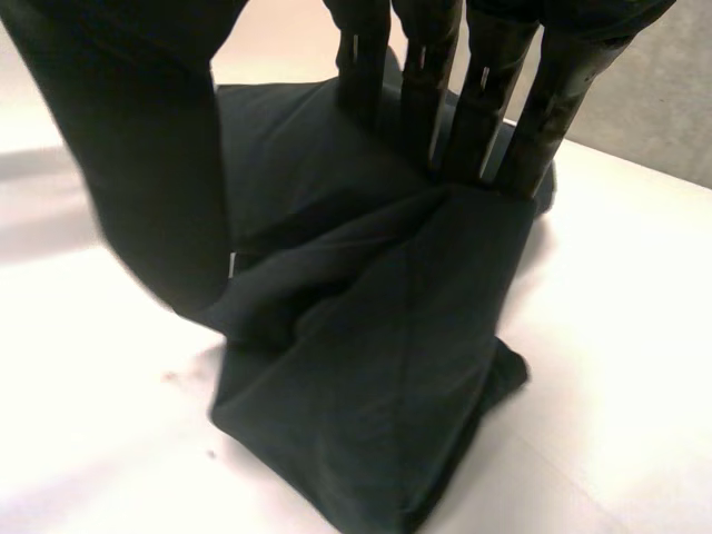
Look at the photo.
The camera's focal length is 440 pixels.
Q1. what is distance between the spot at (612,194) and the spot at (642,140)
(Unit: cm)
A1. 14 cm

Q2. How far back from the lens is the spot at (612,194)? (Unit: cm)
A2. 56 cm

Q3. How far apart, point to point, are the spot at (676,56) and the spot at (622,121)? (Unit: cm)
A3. 10 cm

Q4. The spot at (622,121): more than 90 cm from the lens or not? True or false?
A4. false

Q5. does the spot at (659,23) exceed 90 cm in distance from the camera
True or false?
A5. false

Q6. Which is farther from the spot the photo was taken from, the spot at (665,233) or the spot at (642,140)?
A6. the spot at (642,140)

